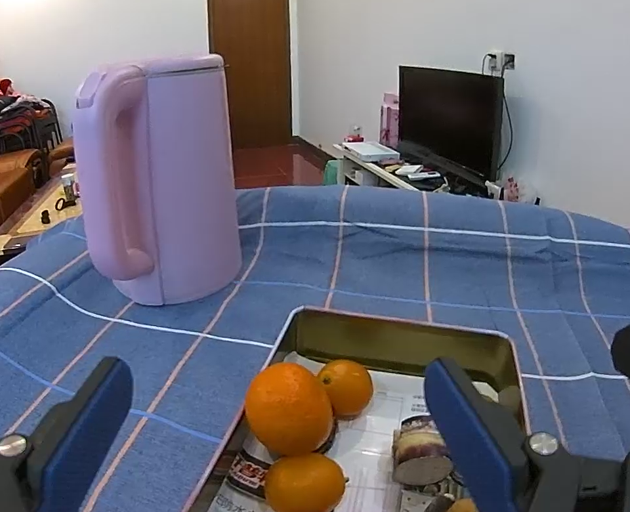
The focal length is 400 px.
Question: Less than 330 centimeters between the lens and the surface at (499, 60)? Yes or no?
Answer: yes

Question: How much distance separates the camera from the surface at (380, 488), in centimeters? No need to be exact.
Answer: 19 centimeters

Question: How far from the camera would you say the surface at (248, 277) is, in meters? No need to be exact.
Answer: 0.39 meters

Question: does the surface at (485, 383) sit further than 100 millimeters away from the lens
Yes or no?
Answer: yes

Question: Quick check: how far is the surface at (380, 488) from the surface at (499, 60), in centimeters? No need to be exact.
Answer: 178 centimeters

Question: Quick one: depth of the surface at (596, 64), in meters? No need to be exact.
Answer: 1.03 meters

